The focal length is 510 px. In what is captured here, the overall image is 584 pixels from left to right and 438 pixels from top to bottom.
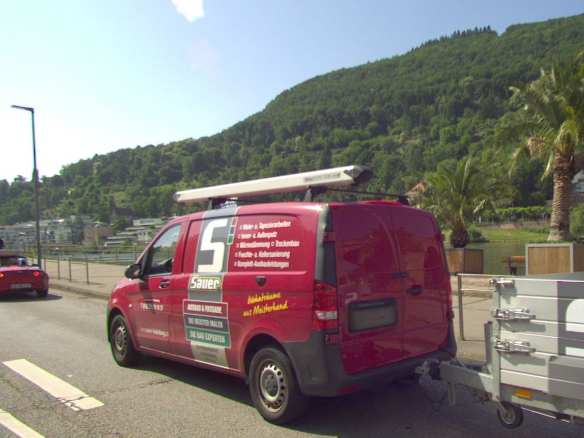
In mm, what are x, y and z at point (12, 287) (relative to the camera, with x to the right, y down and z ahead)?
(-7689, 1883, 15353)

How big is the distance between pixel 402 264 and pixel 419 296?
327mm

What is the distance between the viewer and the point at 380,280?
146 inches

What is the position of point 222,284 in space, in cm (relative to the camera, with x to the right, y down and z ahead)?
(-63, 59, 481)

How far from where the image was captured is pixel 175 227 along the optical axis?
599 centimetres

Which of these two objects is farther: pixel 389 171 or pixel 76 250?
pixel 76 250

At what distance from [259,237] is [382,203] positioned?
117cm

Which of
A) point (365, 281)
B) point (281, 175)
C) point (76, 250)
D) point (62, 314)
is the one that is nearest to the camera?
point (365, 281)

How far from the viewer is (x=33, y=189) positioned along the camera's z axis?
78.5 ft

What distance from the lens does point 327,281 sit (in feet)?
12.4

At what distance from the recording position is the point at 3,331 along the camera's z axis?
9.69 m

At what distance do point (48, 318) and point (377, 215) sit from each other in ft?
31.1

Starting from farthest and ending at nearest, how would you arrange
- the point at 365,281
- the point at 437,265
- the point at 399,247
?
the point at 437,265 → the point at 399,247 → the point at 365,281

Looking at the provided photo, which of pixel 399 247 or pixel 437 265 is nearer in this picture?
pixel 399 247

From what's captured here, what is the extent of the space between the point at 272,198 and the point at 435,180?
46.3 feet

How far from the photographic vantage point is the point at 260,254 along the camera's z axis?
4.50 m

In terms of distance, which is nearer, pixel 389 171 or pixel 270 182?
pixel 389 171

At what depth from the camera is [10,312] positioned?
494 inches

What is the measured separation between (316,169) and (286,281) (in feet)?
3.18

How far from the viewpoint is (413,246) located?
4.04 metres

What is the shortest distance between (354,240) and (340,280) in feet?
1.02

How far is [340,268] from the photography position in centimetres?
371

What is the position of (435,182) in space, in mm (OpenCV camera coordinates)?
(5131, -1299, 17677)
